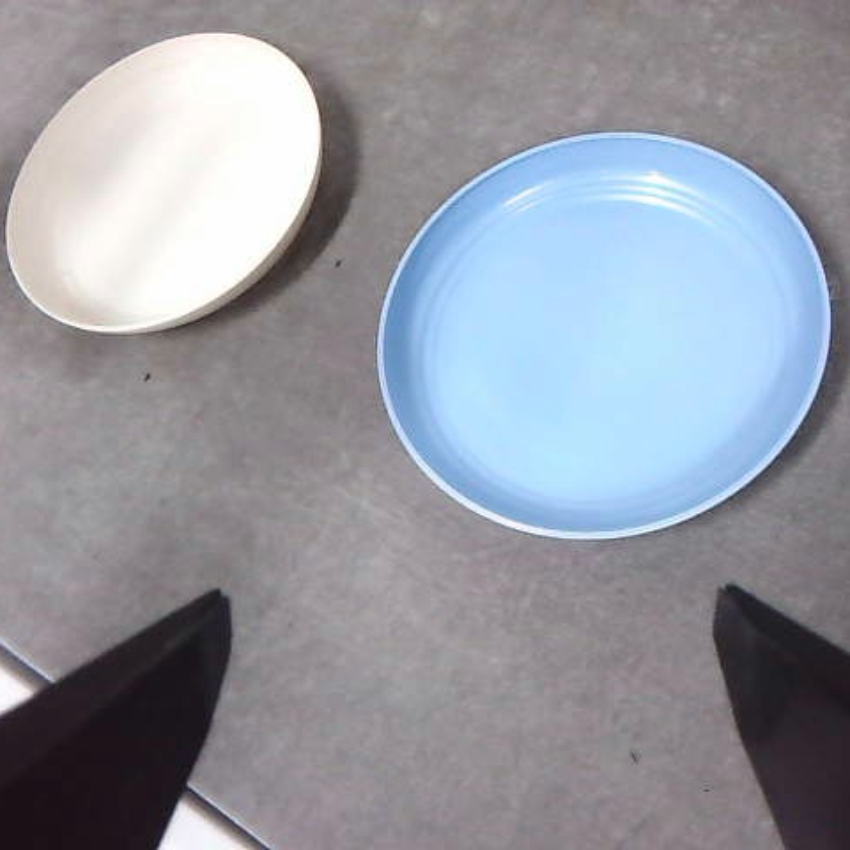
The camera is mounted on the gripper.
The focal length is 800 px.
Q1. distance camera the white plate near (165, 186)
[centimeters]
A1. Around 48 cm.

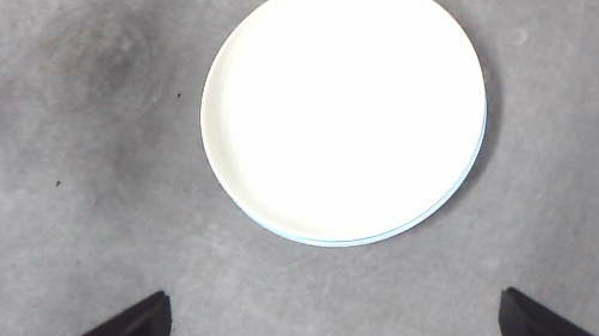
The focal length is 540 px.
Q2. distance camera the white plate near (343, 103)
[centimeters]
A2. Around 41 cm.

